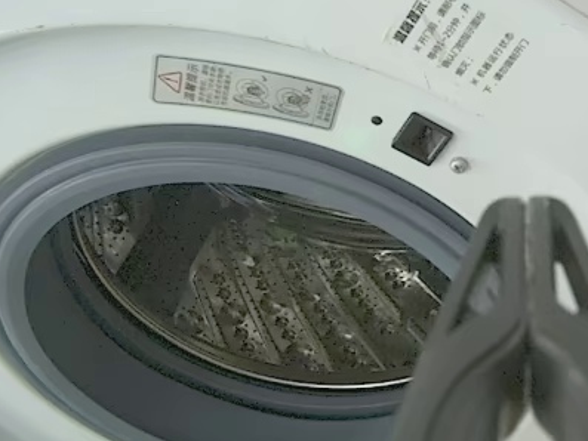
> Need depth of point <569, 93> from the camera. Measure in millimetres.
approx. 281mm
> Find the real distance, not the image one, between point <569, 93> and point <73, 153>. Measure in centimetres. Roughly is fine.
approx. 25cm
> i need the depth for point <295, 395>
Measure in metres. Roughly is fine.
approx. 0.66m
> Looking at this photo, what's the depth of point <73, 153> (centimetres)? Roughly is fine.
approx. 40cm
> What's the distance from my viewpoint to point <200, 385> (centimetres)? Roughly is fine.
approx. 64cm
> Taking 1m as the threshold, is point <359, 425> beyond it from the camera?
no
